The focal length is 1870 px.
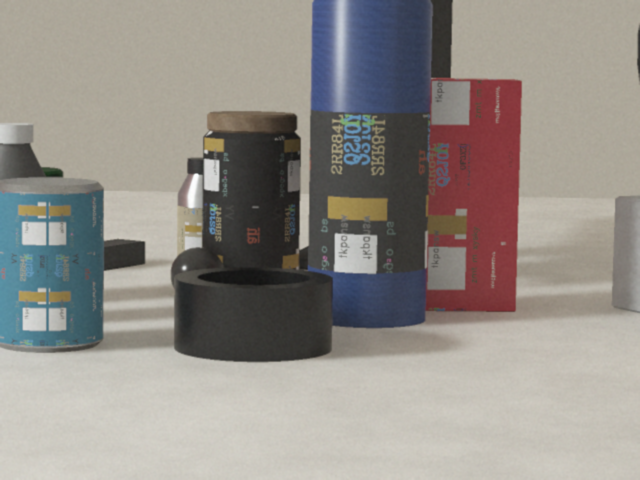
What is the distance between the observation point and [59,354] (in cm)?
122.0

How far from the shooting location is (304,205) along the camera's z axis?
2.266 m

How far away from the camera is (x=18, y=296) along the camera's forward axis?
1.219 m

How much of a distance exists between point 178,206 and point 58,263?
1.331 ft

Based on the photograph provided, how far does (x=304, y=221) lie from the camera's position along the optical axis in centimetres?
207.9

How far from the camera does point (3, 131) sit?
1.319 m

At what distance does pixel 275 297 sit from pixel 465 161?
27.7 cm

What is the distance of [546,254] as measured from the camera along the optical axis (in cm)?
180.8

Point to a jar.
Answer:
(252,188)

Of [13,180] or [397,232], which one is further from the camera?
[397,232]

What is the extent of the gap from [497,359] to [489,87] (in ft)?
0.884

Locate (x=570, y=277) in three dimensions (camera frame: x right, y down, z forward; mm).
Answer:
(220, 33, 1642)

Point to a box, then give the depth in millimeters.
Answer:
(473,194), 1422 millimeters

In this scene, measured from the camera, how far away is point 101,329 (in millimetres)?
1250

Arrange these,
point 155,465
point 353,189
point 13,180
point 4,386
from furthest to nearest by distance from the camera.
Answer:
point 353,189, point 13,180, point 4,386, point 155,465

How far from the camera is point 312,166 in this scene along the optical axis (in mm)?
1363

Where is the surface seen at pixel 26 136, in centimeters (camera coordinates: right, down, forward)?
(-20.8, -7.3, 132.4)

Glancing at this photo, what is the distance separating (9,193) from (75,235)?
51 millimetres

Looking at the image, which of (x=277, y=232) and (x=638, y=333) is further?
(x=277, y=232)
